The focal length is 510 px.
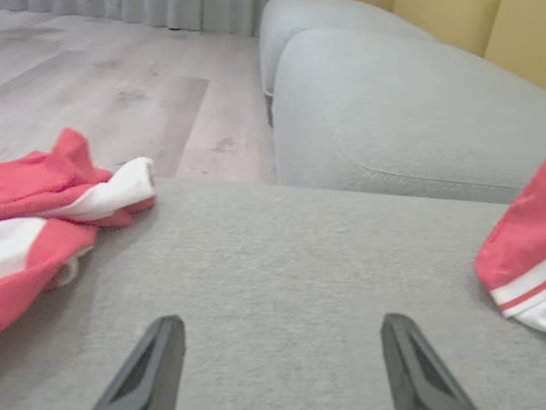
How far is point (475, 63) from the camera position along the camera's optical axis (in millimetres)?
1231

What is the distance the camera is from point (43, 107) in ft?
5.756

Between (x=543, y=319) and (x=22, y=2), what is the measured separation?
154.30 inches

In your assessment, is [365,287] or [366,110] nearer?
[365,287]

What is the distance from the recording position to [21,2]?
3.487 meters

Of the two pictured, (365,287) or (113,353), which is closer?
(113,353)

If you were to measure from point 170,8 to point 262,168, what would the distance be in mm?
2405

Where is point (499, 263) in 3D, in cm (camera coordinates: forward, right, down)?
(27.2, 12.4, 3.2)

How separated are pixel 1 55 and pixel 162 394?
2621 mm

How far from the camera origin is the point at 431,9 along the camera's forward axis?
6.871 ft

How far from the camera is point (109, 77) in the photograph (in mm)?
2210

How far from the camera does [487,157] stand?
646 millimetres

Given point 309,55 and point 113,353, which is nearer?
point 113,353

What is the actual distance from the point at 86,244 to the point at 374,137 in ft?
1.602

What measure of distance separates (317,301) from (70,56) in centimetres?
251.4

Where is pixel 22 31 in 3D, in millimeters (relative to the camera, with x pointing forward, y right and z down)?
(2846, -1322, -905)

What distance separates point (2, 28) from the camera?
9.423ft

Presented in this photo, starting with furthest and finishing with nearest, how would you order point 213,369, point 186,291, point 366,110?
point 366,110
point 186,291
point 213,369

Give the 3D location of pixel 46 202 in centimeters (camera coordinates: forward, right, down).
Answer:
(25.7, -11.3, -0.1)

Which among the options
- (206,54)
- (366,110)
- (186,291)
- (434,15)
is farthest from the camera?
(206,54)

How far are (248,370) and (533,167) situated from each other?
0.558m

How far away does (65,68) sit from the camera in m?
2.246

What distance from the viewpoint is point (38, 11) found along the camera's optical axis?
350.8 cm
